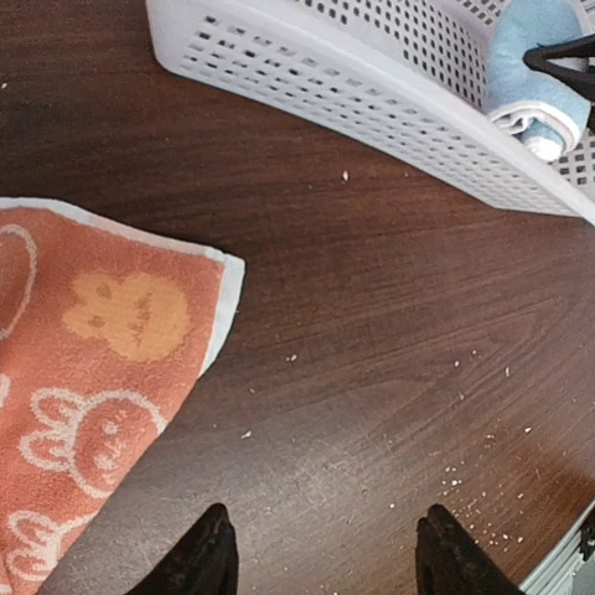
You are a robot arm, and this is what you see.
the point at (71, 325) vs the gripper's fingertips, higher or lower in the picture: higher
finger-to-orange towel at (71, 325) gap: 5.5 inches
